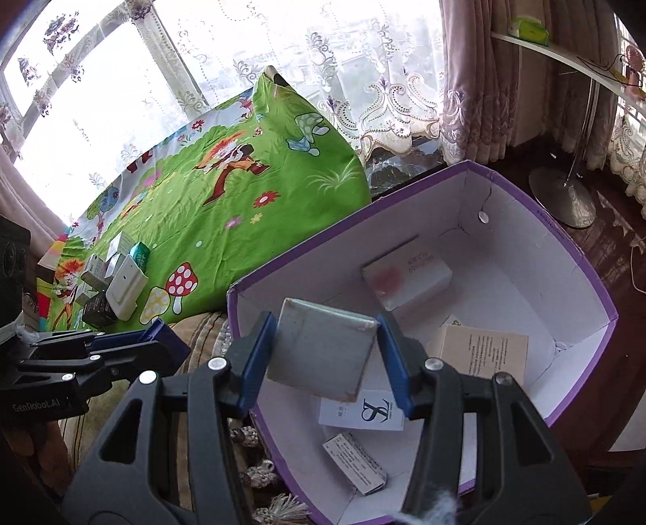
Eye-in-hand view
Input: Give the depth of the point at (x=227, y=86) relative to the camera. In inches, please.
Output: 23.0 in
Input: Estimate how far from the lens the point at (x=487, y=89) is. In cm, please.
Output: 62.8 cm
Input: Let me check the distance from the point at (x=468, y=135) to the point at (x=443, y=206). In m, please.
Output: 0.780 m
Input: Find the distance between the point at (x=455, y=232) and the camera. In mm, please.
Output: 317 mm
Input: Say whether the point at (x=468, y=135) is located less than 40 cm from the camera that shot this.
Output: nope
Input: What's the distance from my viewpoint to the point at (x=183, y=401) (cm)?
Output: 6.0 cm
